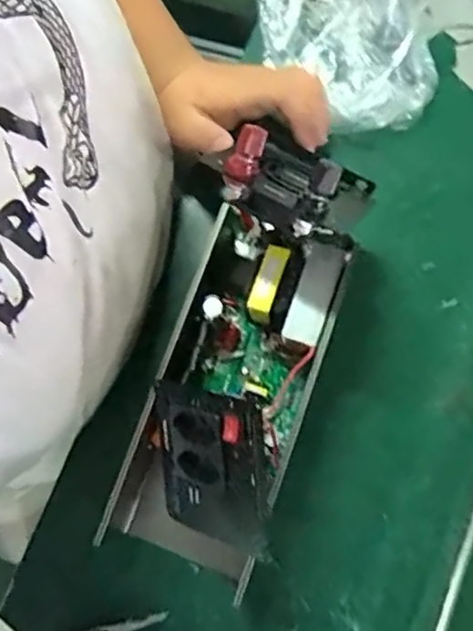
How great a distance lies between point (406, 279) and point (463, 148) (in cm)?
11.7

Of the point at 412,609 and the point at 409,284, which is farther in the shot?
the point at 409,284

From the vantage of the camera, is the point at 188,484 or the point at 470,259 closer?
the point at 188,484

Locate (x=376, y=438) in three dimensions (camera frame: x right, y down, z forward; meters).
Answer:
(0.102, 0.089, 0.424)

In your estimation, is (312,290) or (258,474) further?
(312,290)

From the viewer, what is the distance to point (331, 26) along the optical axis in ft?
1.611

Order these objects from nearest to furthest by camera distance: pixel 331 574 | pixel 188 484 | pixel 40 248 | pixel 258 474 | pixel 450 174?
pixel 40 248 → pixel 258 474 → pixel 188 484 → pixel 331 574 → pixel 450 174

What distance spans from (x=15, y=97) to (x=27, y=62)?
20mm

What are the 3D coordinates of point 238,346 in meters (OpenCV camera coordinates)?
(0.001, 0.023, 0.433)

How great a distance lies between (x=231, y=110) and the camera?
0.421 meters

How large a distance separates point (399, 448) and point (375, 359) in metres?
0.065

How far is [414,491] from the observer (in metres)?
0.413

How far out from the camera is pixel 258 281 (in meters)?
0.391

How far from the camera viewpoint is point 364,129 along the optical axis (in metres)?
0.470

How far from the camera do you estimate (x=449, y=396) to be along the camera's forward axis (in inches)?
16.53

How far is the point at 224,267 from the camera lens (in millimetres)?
443

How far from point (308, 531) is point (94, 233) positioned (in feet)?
0.839

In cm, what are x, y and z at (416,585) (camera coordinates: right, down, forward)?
(12.3, 18.5, 40.3)

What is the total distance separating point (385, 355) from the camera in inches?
17.10

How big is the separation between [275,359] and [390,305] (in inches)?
3.82

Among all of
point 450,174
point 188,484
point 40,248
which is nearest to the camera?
point 40,248

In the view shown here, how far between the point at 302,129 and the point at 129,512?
302 mm

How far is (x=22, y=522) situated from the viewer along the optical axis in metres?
0.499
